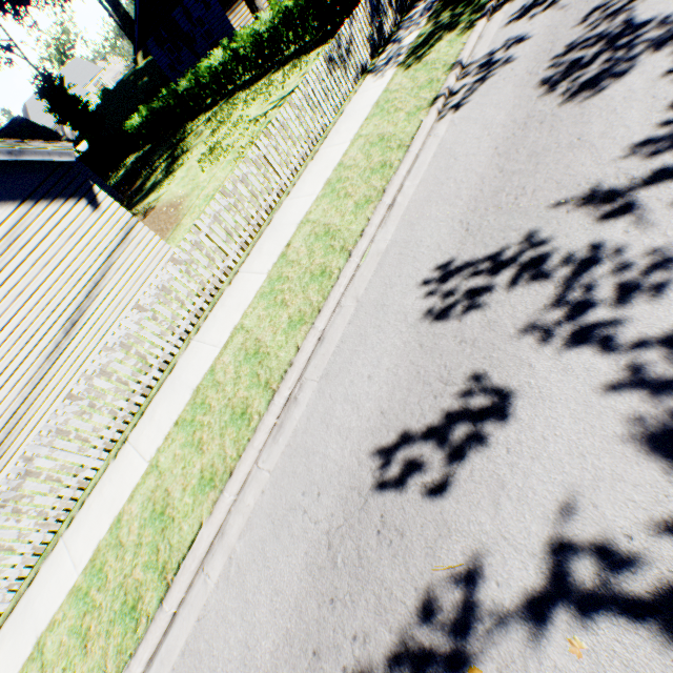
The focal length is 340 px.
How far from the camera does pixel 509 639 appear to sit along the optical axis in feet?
8.10

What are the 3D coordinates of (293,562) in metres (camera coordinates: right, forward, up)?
(-0.46, 3.61, -2.42)

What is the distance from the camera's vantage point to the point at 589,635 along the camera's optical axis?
229cm

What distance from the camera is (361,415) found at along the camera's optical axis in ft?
13.5

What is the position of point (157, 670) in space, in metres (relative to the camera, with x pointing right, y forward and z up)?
(-2.02, 3.78, -3.75)

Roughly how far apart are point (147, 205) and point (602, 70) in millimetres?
17275

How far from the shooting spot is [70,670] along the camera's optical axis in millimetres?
4250

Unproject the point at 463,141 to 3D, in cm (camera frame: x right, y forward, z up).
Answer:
(223, 593, 344)

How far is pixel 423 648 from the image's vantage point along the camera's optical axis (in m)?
2.69

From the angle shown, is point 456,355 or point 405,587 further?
point 456,355

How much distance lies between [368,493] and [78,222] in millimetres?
8922

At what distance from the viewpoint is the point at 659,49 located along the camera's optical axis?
4.65 meters

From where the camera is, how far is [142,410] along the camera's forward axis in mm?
6598

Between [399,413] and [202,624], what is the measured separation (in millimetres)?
3238

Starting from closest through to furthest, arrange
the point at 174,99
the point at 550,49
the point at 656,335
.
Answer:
the point at 656,335 < the point at 550,49 < the point at 174,99

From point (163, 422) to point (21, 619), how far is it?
3498mm

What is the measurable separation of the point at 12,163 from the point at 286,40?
15.8 metres

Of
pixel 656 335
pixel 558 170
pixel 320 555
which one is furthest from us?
pixel 558 170

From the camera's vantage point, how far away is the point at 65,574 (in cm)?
527

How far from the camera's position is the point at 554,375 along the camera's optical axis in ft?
10.6

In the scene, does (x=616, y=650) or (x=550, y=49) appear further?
(x=550, y=49)

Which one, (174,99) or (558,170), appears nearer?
(558,170)

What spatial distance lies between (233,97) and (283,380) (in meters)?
21.0
